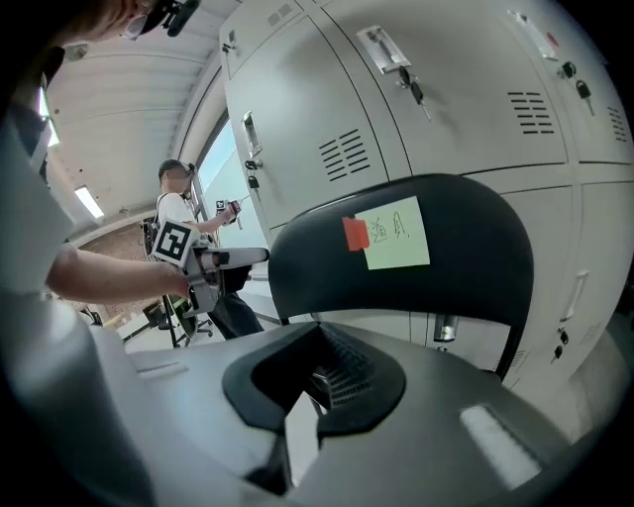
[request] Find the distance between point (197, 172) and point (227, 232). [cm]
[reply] about 142.5 cm
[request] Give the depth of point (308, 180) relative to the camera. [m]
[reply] about 0.243 m
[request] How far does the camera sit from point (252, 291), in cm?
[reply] about 167.9 cm
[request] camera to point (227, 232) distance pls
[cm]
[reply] about 205.2 cm
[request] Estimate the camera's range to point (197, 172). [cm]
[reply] about 211.5 cm
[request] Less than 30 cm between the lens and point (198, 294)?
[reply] yes
